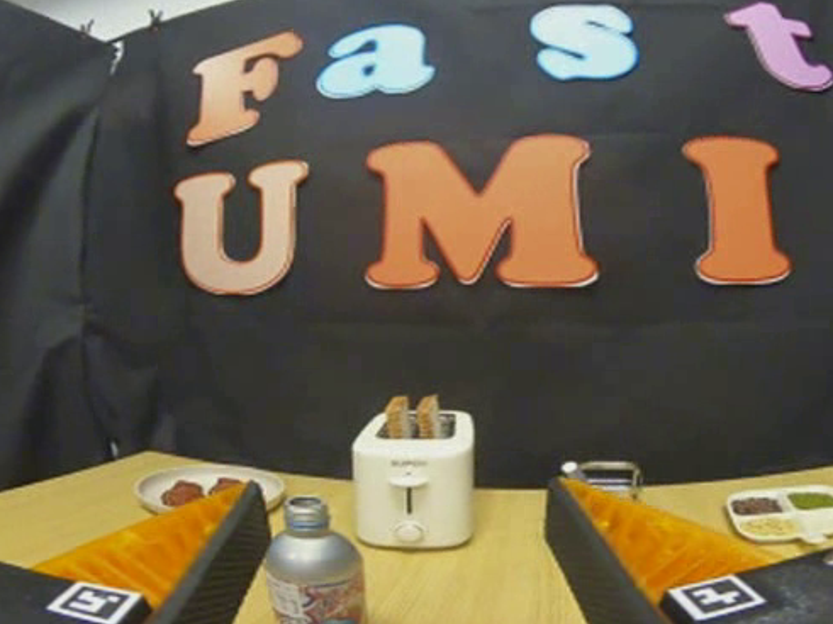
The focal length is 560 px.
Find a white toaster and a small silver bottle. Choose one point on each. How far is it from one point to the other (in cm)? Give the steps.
White toaster: pixel (409, 472), depth ≈ 55.7 cm
Small silver bottle: pixel (318, 582), depth ≈ 31.5 cm
Difference in the image plane ≈ 6.7 cm
Depth difference = 55.7 - 31.5 = 24.2 cm
Distance = √(difference in the image plane² + depth difference²) = √(6.7² + 24.2²) = 25.1 cm
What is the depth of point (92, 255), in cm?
104.7
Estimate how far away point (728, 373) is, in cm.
74.1
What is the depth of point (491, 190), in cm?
86.6
